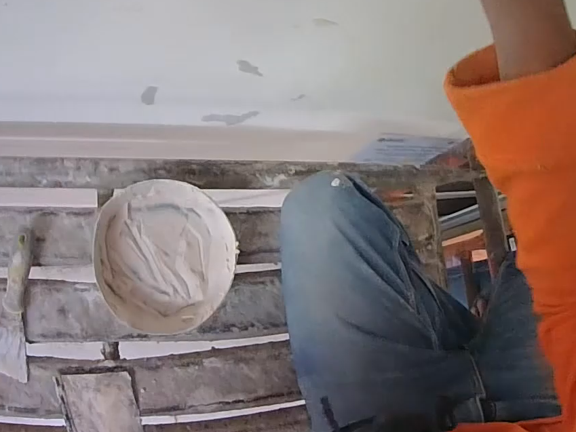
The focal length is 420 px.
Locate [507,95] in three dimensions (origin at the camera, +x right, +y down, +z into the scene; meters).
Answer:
(0.106, -0.058, 0.177)

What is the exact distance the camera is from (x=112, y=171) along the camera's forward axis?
52.2 cm

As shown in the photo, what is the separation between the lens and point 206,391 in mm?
490

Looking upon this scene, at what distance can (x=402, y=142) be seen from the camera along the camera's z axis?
84.3 cm

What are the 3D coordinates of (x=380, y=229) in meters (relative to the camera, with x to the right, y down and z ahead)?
(0.103, 0.015, 0.457)

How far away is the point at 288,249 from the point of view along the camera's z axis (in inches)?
18.94

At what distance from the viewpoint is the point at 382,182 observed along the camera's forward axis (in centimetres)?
66.5

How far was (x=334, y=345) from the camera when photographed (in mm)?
417

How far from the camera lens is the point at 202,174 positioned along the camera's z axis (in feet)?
1.835

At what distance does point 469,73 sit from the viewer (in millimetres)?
223

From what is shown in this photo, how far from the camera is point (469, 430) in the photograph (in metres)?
0.357
